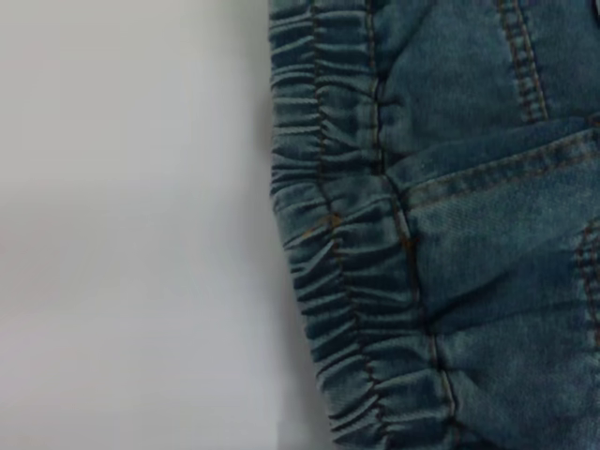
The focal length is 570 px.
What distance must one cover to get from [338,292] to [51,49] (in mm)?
165

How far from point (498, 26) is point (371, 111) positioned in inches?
2.39

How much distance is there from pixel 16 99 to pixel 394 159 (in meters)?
0.162

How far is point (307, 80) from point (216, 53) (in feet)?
0.145

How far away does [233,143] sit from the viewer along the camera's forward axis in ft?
0.777

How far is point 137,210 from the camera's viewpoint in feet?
0.765

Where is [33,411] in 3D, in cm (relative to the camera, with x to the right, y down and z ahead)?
(-9.8, 7.0, 21.8)

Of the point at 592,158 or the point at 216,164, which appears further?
the point at 216,164

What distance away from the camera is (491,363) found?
0.667 ft

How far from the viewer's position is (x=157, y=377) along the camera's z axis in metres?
0.218

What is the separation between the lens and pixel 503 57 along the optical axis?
22.7cm

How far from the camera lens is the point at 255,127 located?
0.238m

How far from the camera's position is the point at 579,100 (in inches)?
8.84

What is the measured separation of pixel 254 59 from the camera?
0.801 feet

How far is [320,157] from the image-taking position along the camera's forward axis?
22.6cm

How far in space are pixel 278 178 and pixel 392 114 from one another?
0.051 m

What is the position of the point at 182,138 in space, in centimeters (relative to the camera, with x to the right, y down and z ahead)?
(-4.6, -3.7, 23.9)

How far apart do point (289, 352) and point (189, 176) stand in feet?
0.268

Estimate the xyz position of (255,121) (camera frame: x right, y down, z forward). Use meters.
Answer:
(-0.016, -0.044, 0.238)
